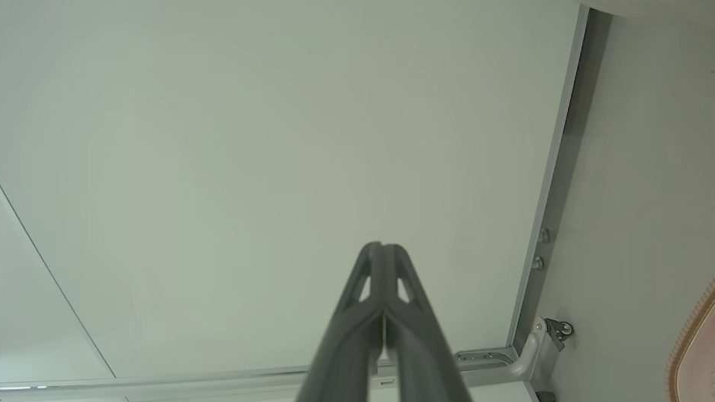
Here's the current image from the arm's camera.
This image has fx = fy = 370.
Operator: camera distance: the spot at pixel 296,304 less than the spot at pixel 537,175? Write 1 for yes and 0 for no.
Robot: 0
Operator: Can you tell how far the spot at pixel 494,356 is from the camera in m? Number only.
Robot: 1.095
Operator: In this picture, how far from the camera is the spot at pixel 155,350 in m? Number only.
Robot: 1.036
